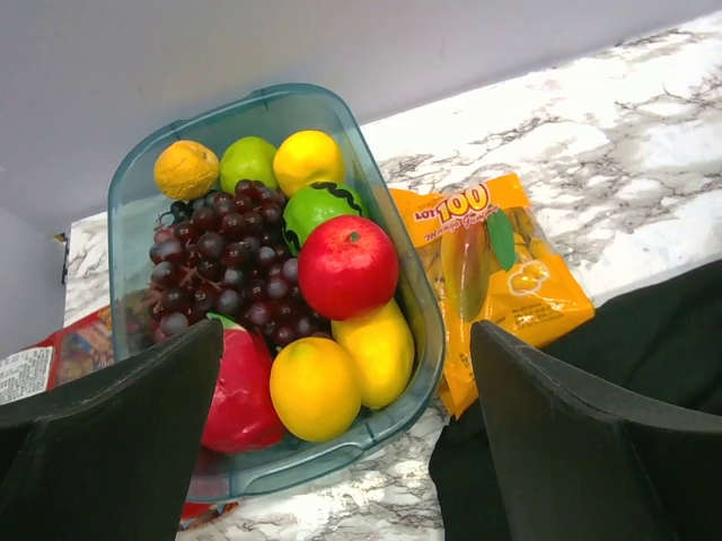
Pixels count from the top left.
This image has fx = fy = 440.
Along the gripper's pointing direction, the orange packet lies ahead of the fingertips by 0.14 m.
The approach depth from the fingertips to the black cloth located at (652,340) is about 0.09 m.
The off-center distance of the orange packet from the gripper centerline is 0.10 m right.
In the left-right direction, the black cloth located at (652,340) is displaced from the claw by 0.22 m right.
